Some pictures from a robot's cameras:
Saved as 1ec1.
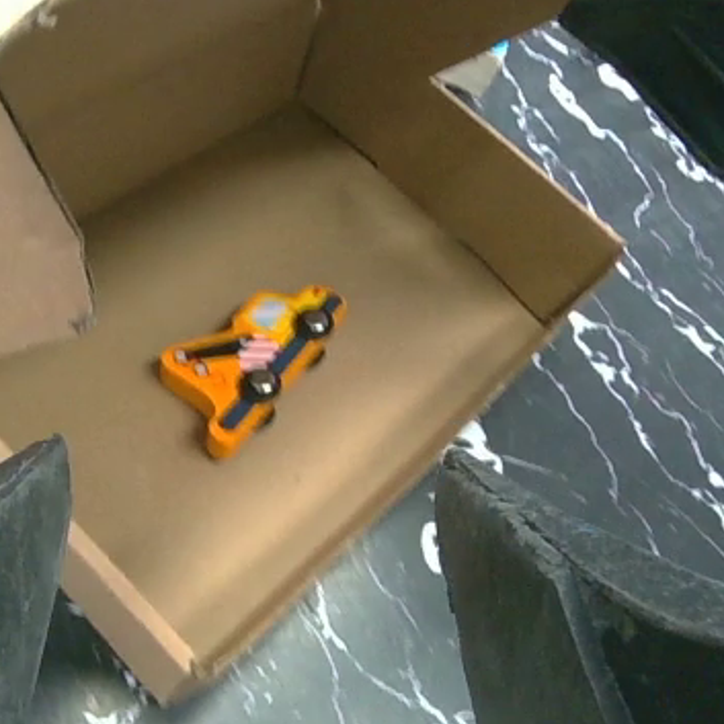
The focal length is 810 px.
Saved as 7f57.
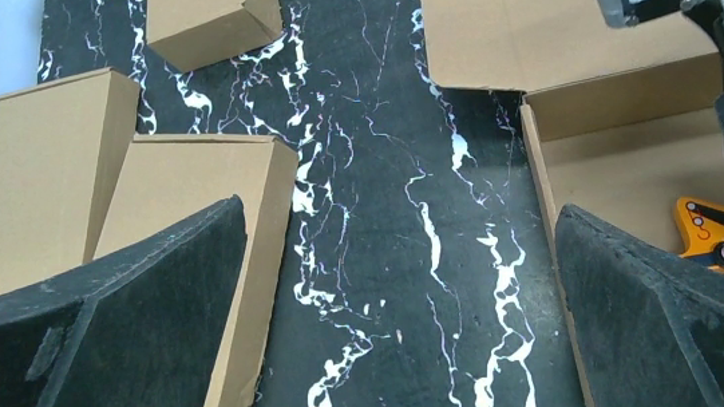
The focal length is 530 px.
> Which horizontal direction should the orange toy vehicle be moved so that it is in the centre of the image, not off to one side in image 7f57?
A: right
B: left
B
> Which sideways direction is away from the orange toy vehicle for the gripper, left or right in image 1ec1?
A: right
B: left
A
